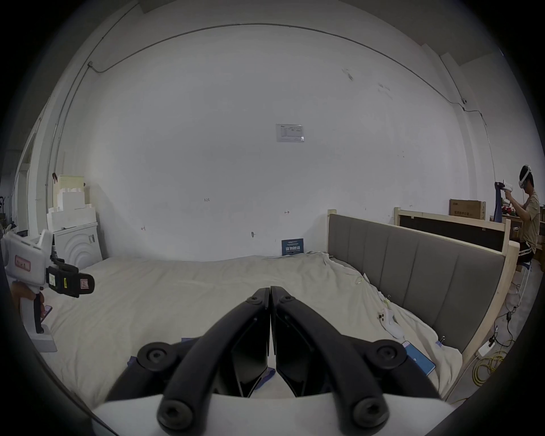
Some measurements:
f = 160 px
- How much farther from the camera is point [364, 217] than point [161, 239]?
[A] 364 millimetres
[B] 180 millimetres
- B
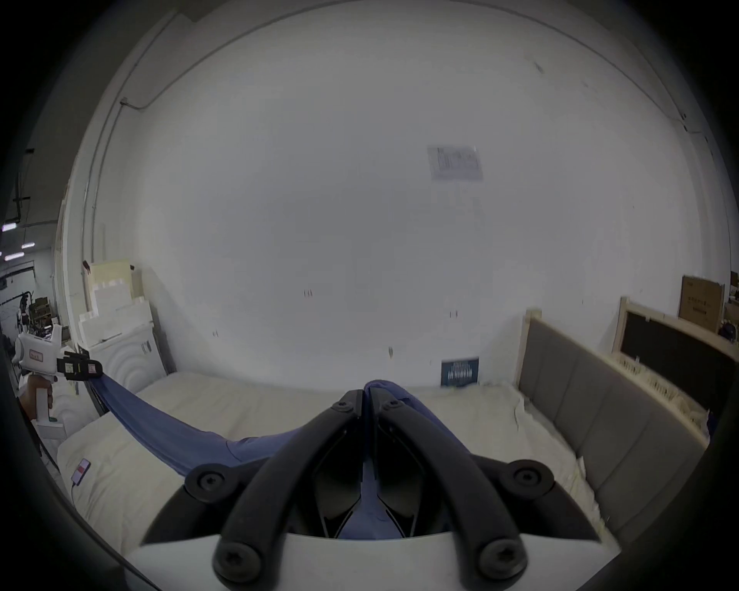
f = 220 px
- How much farther from the camera is point [534, 239] than point [471, 421]?
[A] 31 millimetres
[B] 133 millimetres
[C] 64 millimetres
[D] 277 millimetres
- B
